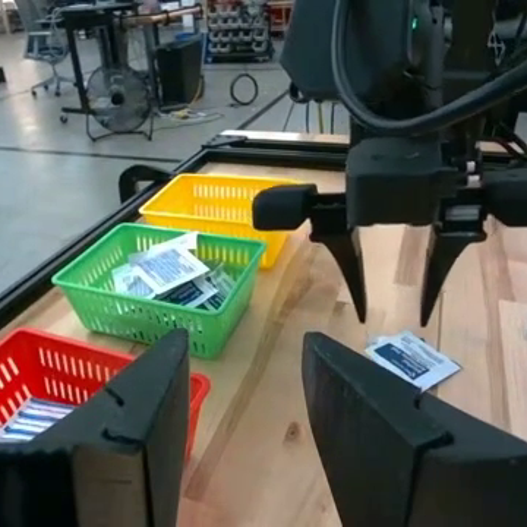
Query: Right or left: which way to slide the gripper toward the green basket at (122, 315)?
Result: Left.
Query: Whether the red basket at (47, 366) is to the gripper's right.
Result: No.
Query: What is the forward (approach-axis) distance from the jaw tips to the red basket at (47, 366), in cm?
Result: Roughly 19.2 centimeters.
Query: End effector frame, image vertical: up or down toward the red basket at (47, 366)?
Result: Down.
Query: How far does the TCP still need to travel forward to reach the level of the green basket at (122, 315), in cm?
Result: Roughly 24.5 centimeters.
